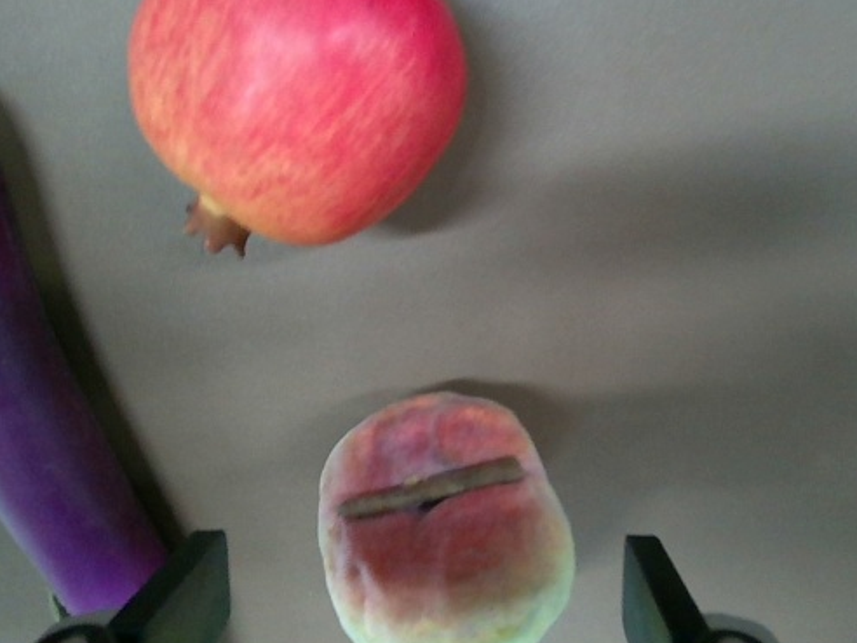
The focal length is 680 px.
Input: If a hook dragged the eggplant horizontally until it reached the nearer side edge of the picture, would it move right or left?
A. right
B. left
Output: B. left
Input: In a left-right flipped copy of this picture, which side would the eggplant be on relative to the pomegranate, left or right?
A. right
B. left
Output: A. right
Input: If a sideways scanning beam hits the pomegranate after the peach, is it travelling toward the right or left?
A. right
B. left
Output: B. left
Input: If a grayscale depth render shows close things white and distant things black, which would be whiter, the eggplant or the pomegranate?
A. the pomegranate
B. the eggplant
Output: A. the pomegranate
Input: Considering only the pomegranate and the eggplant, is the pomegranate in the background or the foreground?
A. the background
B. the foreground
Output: B. the foreground
